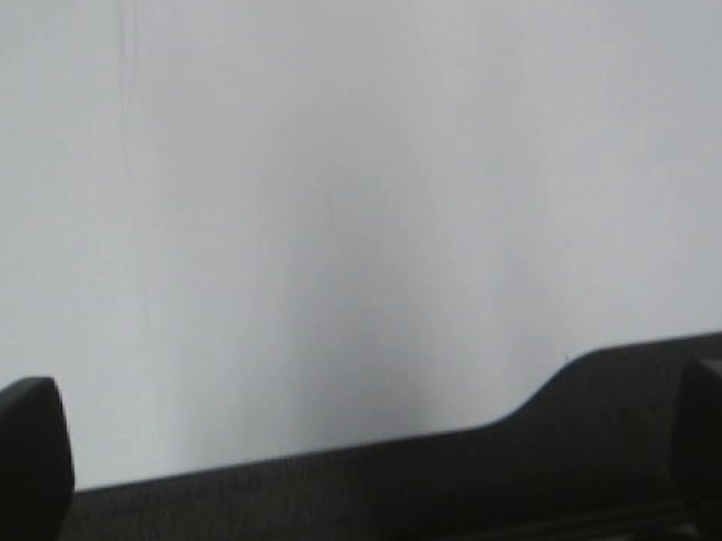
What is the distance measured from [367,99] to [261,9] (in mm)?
58

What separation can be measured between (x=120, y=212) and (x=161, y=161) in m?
0.026

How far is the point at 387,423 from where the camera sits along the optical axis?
29.2cm

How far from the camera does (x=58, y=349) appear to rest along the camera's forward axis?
29.0 centimetres

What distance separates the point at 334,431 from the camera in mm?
291

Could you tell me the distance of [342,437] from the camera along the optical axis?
29.1 centimetres

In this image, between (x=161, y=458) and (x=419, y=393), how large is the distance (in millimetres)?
100

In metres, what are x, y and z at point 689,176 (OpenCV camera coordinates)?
(0.138, -0.040, 0.311)

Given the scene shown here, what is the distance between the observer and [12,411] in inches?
4.17

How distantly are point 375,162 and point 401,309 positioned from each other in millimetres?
61

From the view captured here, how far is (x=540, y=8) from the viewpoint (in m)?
0.316

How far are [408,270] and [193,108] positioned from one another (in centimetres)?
10.9

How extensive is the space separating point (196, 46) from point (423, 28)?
95 millimetres

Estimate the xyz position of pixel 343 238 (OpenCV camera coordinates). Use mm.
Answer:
(-7, -13, 300)

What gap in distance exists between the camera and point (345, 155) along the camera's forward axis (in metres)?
0.305

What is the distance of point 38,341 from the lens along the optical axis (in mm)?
290

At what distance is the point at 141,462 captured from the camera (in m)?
0.286

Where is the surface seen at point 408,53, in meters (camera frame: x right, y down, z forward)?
(0.020, -0.091, 0.311)
